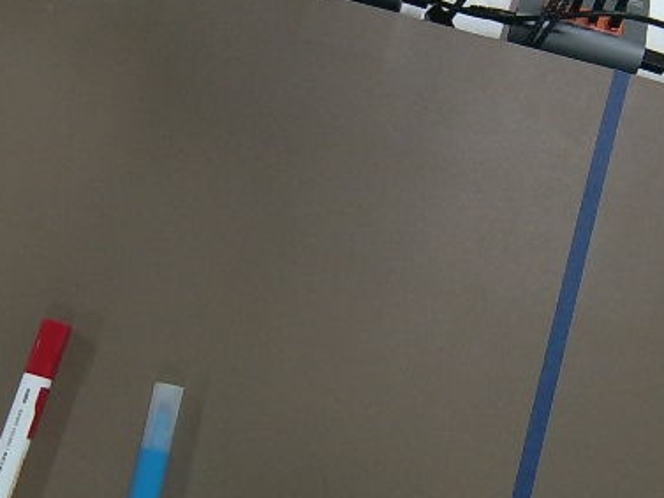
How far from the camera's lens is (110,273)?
0.460 meters

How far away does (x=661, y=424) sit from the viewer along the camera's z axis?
440 millimetres

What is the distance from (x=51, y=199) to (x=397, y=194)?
19.5cm

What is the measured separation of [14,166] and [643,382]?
0.376 metres

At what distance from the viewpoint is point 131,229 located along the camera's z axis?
466 mm

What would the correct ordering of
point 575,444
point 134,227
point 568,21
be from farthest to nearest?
point 568,21 → point 134,227 → point 575,444

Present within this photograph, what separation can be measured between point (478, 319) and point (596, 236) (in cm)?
8.5

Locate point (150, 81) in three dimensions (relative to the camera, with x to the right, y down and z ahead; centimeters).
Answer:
(-10.5, -9.7, 48.8)

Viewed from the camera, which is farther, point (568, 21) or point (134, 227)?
point (568, 21)

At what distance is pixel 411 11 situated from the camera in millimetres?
591

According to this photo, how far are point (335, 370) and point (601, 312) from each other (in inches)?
6.10

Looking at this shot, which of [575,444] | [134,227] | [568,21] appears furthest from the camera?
[568,21]

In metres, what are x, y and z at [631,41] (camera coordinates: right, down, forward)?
(0.208, -0.144, 0.568)

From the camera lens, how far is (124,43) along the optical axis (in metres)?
0.493

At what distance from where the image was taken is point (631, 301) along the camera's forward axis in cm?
45.7

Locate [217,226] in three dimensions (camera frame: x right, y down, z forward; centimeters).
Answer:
(-6.5, -1.3, 46.7)

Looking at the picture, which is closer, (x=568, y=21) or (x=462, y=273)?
(x=462, y=273)

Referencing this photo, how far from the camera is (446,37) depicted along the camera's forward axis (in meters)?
0.495

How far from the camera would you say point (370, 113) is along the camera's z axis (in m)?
0.483

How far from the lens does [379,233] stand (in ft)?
1.529

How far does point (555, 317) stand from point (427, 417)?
0.093 metres

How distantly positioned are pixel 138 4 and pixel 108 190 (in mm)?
115

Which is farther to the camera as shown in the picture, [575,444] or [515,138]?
[515,138]
